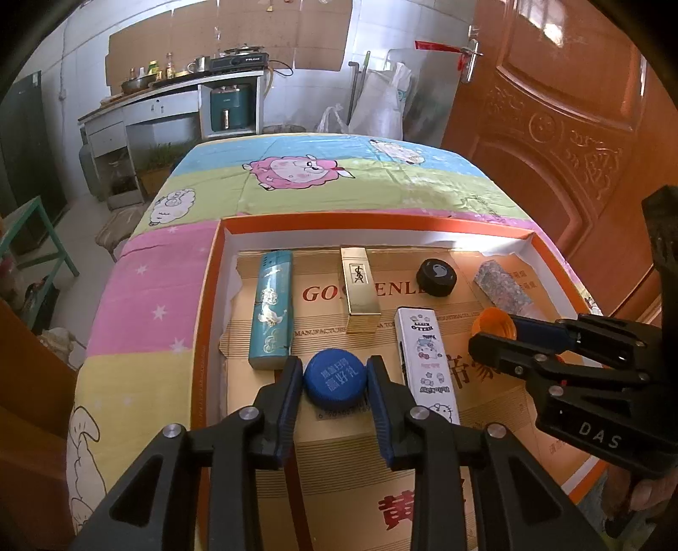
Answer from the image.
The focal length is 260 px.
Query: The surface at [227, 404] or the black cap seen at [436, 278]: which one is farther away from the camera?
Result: black cap seen at [436, 278]
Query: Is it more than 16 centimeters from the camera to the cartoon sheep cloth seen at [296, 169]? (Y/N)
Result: Y
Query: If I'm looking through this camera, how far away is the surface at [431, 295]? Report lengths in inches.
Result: 7.0
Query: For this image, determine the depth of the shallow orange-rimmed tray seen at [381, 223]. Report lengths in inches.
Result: 7.3
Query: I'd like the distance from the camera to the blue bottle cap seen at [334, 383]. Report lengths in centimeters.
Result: 11.2
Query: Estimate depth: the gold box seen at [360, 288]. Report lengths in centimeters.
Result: 14.9
